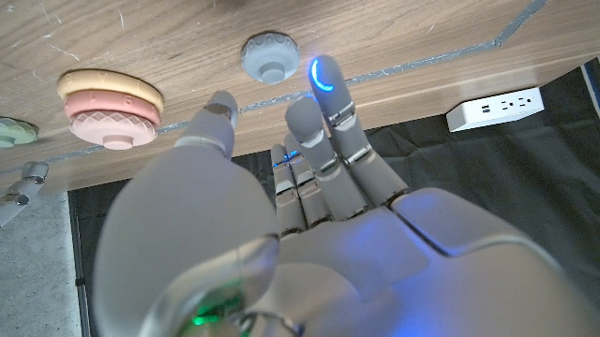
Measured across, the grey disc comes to 57 millimetres.
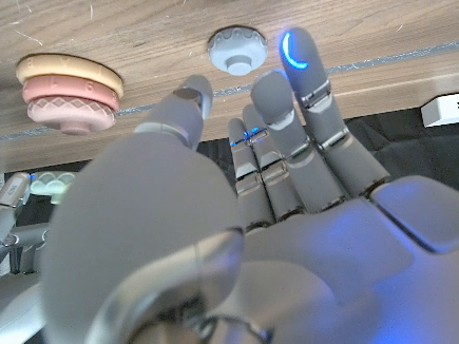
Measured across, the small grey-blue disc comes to 58 millimetres.
